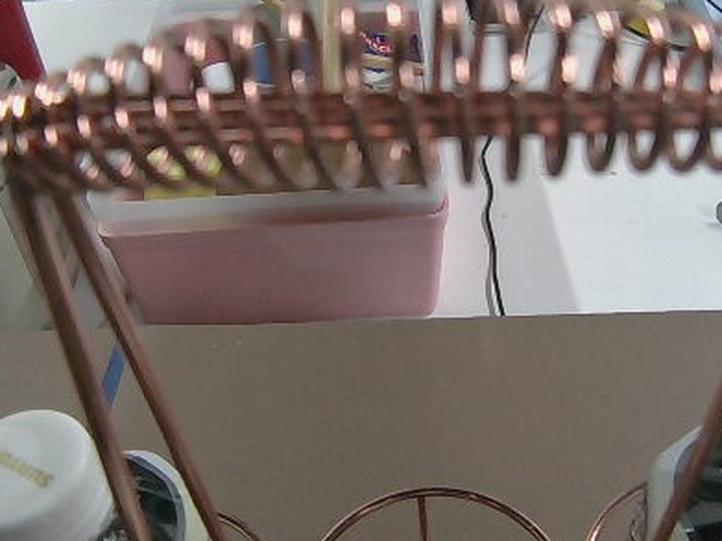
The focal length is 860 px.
### Compute the depth of the spot at pixel (377, 466) in camera coordinates.
(a) 93.1 cm
(b) 43.7 cm
(b) 43.7 cm

### depth from camera for the spot at pixel (34, 130)
(a) 5.7 cm
(b) 13.7 cm
(c) 8.9 cm
(c) 8.9 cm

### How big is the depth gap between the spot at pixel (36, 414) and the spot at pixel (388, 104)?
(a) 15.9 cm
(b) 24.2 cm
(c) 10.5 cm
(d) 36.8 cm
(c) 10.5 cm

### Estimate, in the real 3D scene, the distance from the spot at pixel (100, 180) to the spot at pixel (377, 466).
(a) 79.4 cm
(b) 36.1 cm
(b) 36.1 cm

### Is distance camera to the spot at pixel (335, 480) smaller than 20 cm?
(a) No
(b) Yes
(a) No

### I'd like the distance from the camera to the spot at pixel (100, 180).
(a) 9.5 cm
(b) 20.8 cm
(c) 99.5 cm
(d) 45.4 cm
(a) 9.5 cm

